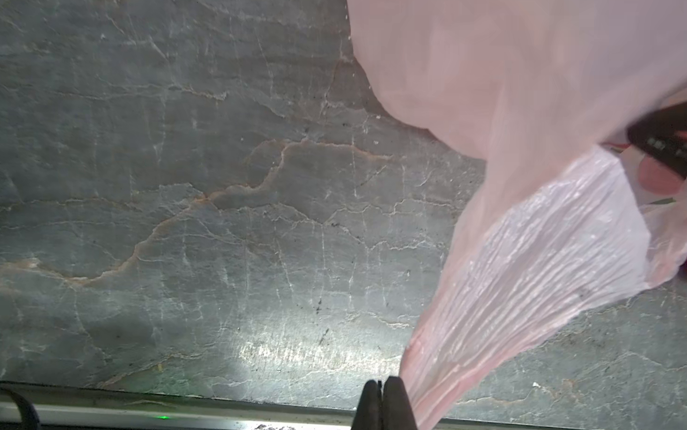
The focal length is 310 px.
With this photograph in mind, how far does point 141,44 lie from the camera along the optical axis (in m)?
0.224

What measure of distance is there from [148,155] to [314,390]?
187 millimetres

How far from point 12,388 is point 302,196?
196 millimetres

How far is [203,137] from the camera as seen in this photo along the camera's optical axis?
22.8cm

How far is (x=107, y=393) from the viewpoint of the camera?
0.215 metres

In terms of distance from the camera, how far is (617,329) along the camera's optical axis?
0.912 feet

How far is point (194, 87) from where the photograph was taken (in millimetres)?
228

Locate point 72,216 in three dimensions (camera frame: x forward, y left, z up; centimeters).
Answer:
(21.5, 16.3, -0.1)

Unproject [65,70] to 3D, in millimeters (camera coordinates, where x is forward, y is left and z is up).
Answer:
(218, 167, 82)

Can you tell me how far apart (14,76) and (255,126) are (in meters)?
0.134

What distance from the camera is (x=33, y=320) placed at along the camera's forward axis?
0.210 meters

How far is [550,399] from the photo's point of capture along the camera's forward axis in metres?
0.263

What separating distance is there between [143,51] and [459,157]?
234mm

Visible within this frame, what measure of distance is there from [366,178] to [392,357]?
5.20 inches

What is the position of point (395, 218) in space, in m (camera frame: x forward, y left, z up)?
(0.245, -0.042, -0.002)

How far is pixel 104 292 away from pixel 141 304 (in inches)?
0.82

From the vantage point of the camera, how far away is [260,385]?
0.745 ft

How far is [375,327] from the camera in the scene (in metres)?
0.240
